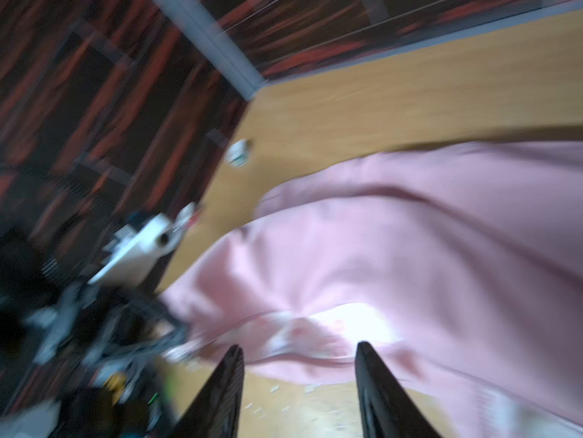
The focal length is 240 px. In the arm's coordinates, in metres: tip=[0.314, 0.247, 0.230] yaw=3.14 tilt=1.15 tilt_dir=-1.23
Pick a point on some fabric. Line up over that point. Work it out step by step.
Fabric: pixel (479, 242)
Spot straight below the gripper: (413, 371)
Gap right in the image ≈ 0.077 m
Gap up in the image ≈ 0.068 m
Image right, in the arm's axes = (cos(yaw), sin(yaw)) = (cos(3.14), sin(3.14)) = (-1.000, 0.002)
Image up, in the arm's axes = (-sin(yaw), cos(yaw)) = (-0.002, -1.000)
Move = gap right · image right + gap up · image up = 0.077 · (-1.000, 0.002) + 0.068 · (-0.002, -1.000) = (-0.077, -0.068) m
Target = tip + move = (0.314, 0.247) + (-0.077, -0.068) = (0.237, 0.179) m
Distance to move = √((-0.077)² + (-0.068)²) = 0.103 m
Already lined up (within 0.02 m)? 0.103 ≥ 0.02, so no
